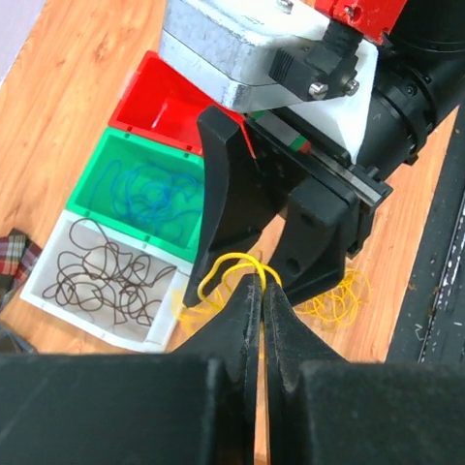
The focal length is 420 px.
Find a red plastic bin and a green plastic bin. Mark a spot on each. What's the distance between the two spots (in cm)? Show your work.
Red plastic bin: at (161, 106), depth ≈ 62.2 cm
Green plastic bin: at (138, 193), depth ≈ 59.6 cm
Difference in the image plane ≈ 13.5 cm
Depth difference = 62.2 - 59.6 = 2.6 cm
Total distance = √(difference in the image plane² + depth difference²) = √(13.5² + 2.6²) = 13.7 cm
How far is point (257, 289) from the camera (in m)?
0.132
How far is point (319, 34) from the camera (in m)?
0.122
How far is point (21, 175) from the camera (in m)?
0.640
